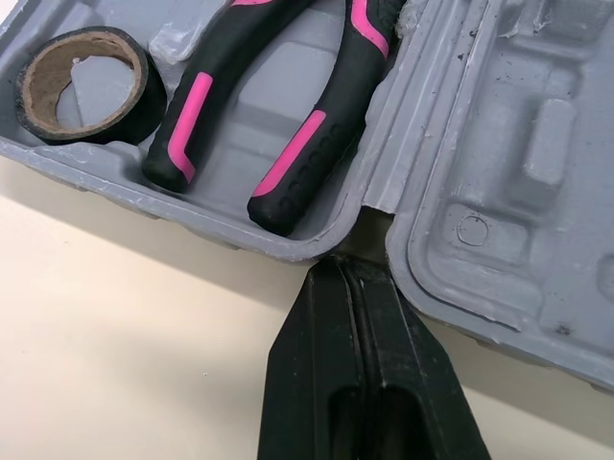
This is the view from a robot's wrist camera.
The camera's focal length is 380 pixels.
> How much more distant from the viewpoint is point column 219, row 180 than point column 304, row 298? (in metres)
0.027 metres
> Looking at this photo, what's the depth of point column 581, row 328? (in metres)
0.086 metres
> depth from camera for point column 211, row 302
(in metres)
0.101 metres
